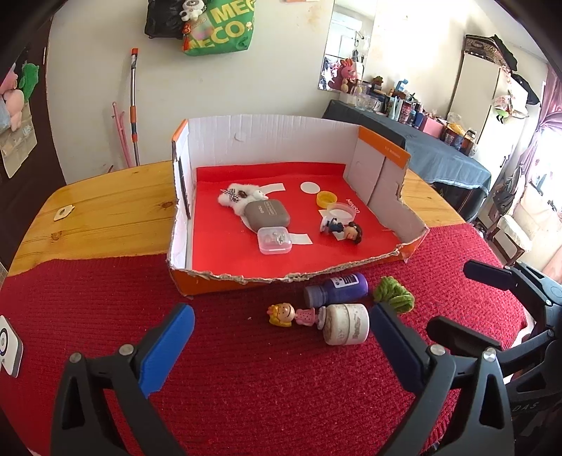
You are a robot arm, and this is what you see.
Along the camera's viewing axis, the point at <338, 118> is 1061 mm out.
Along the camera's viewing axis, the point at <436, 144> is 844 mm out.
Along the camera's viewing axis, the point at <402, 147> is 699 mm out.
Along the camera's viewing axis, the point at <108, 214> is 254 mm out.
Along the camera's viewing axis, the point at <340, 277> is 194 mm out.
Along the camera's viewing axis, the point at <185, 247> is 220 mm out.
